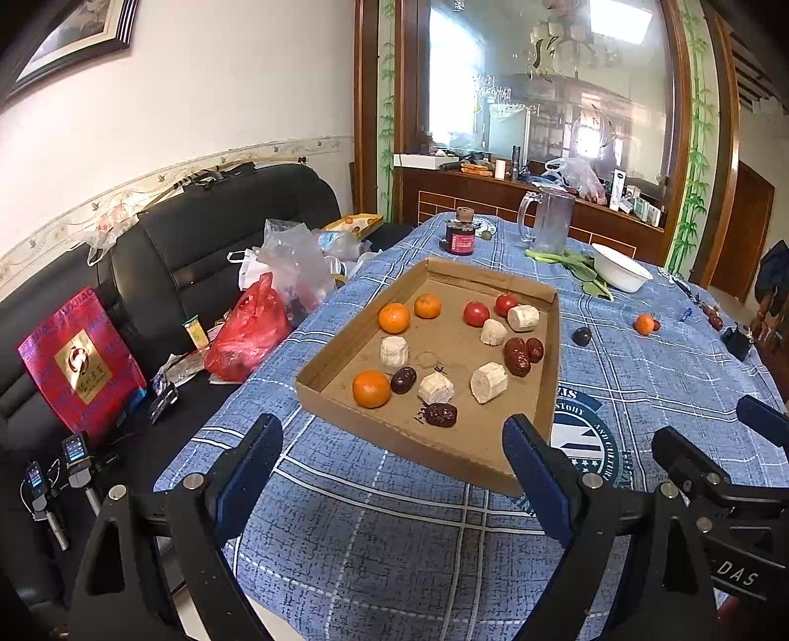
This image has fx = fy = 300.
Keeping the camera still, which direction would the white bowl located at <615, 267> have to move to be centred left-to-right in the image? Answer left or right. Format: JSON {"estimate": "left"}
The white bowl located at <615, 267> stays where it is. Does the red label need to be moved left or right to reach it? Format: JSON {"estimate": "right"}
Is the orange fruit located at <371, 386> small enough across to fit between gripper fingers set to 1.9 centimetres? Format: JSON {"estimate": false}
